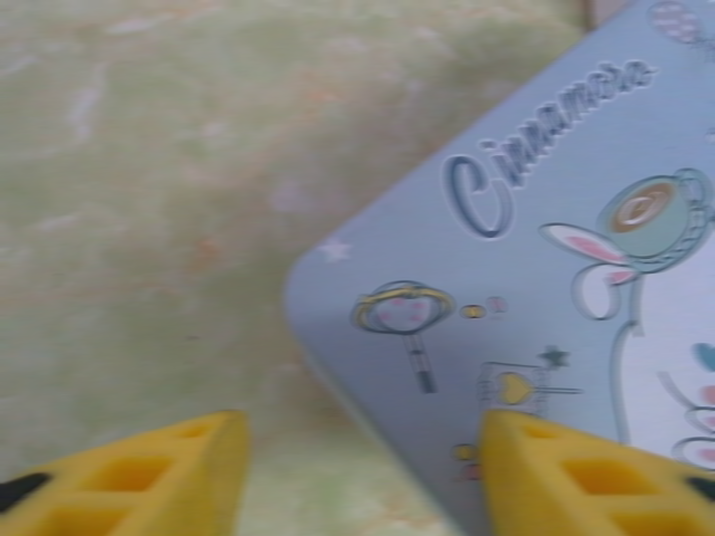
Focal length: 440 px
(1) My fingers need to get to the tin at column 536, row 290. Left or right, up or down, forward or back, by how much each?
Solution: 0.043 meters right, 0.015 meters up, 0.024 meters forward.
